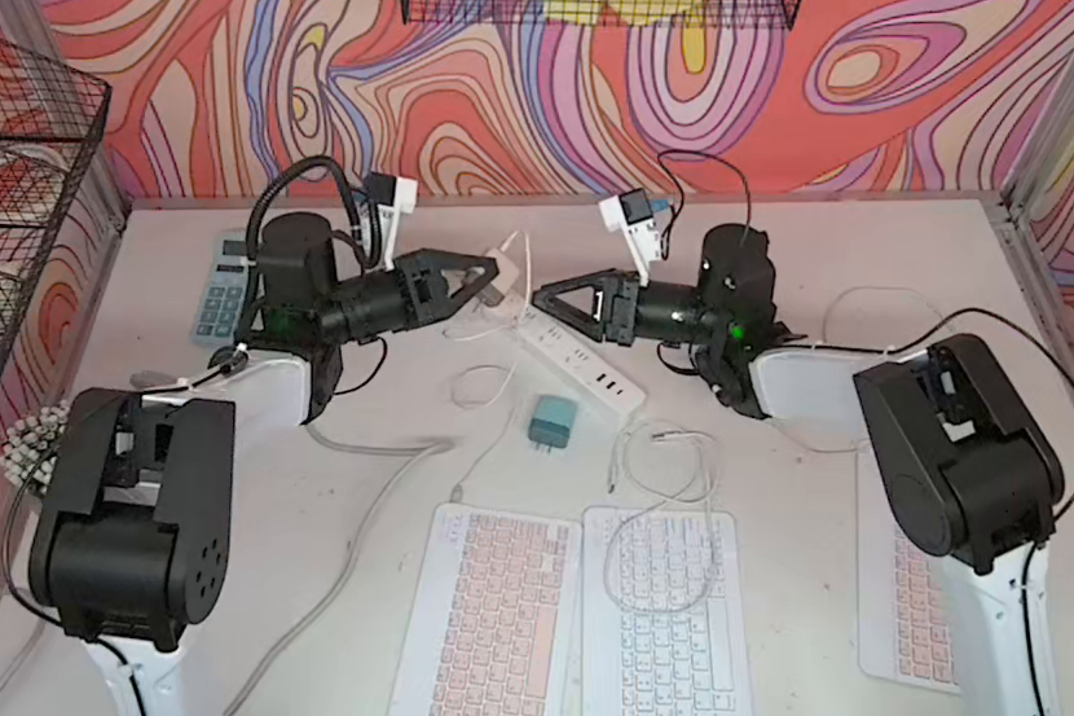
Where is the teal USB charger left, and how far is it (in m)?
(551, 422), 0.999 m
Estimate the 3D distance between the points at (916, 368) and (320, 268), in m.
0.466
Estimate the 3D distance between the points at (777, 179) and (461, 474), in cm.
59.4
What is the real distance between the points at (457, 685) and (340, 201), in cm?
44.4
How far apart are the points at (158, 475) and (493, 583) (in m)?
0.418
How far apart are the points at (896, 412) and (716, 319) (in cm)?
26.3
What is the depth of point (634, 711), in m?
0.833
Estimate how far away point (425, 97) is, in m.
1.150
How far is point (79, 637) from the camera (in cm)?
54.4
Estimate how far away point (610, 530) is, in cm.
93.6
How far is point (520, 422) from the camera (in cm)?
101.4
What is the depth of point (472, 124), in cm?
118.5
